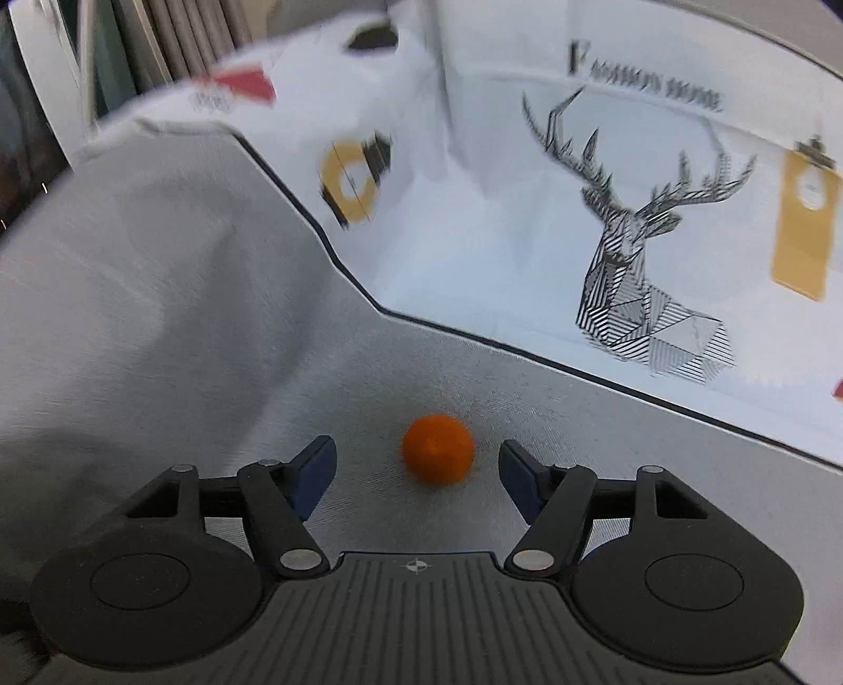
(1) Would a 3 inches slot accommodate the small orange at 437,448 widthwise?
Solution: Yes
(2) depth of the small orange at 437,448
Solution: Its depth is about 19.0 centimeters.
